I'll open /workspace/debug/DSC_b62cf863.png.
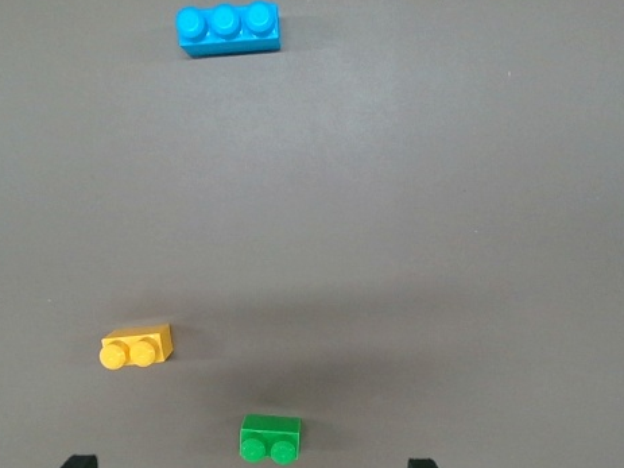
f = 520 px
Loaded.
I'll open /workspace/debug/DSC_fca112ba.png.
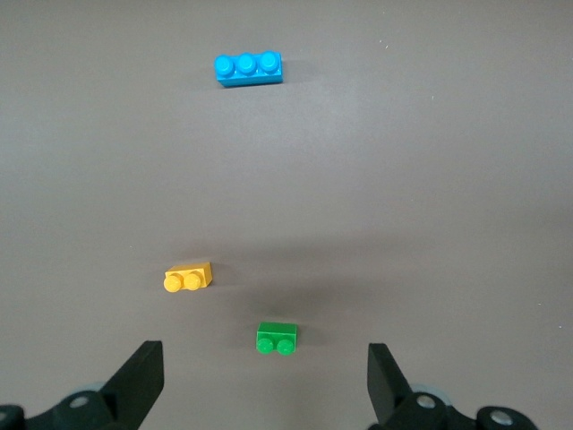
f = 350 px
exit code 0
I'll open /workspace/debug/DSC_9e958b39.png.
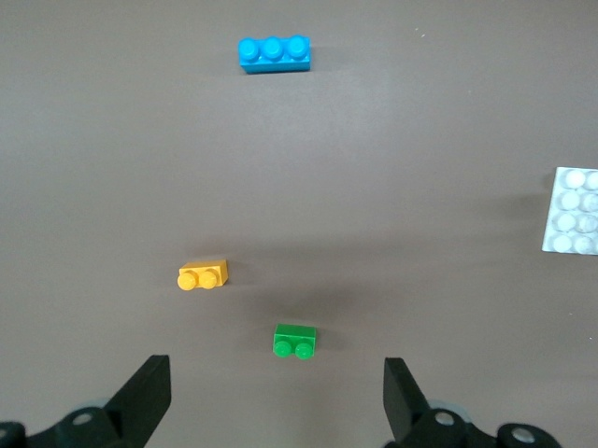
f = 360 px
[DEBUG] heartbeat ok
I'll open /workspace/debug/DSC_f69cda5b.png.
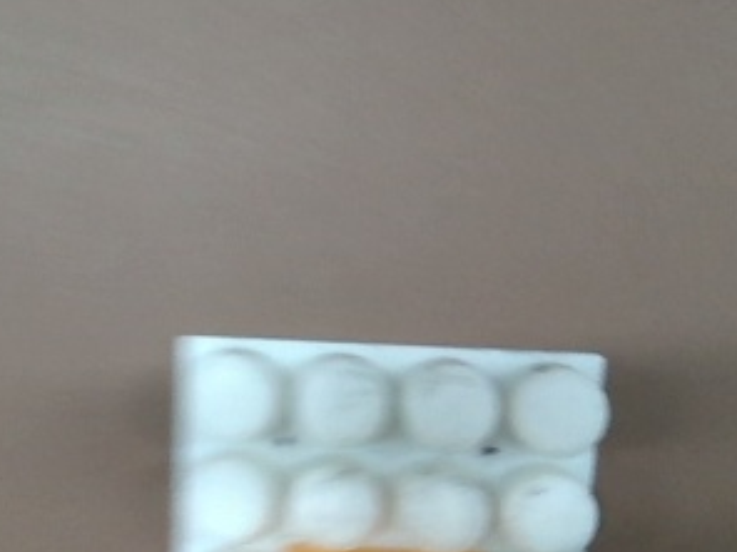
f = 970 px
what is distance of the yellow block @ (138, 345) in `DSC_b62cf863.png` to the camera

The camera depth at the yellow block @ (138, 345) in `DSC_b62cf863.png` is 50.7 cm.

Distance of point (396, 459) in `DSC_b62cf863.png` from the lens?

Relative to the camera, point (396, 459) in `DSC_b62cf863.png` sits at a depth of 57.4 cm.

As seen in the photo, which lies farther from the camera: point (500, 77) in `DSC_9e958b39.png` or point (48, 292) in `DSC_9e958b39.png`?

Between point (500, 77) in `DSC_9e958b39.png` and point (48, 292) in `DSC_9e958b39.png`, the greater distance from the camera belongs to point (48, 292) in `DSC_9e958b39.png`.

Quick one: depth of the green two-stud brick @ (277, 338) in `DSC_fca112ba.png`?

From the lens, the green two-stud brick @ (277, 338) in `DSC_fca112ba.png` is about 54.4 cm away.

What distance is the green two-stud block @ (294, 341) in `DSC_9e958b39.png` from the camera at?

From the lens, the green two-stud block @ (294, 341) in `DSC_9e958b39.png` is about 54.1 cm away.

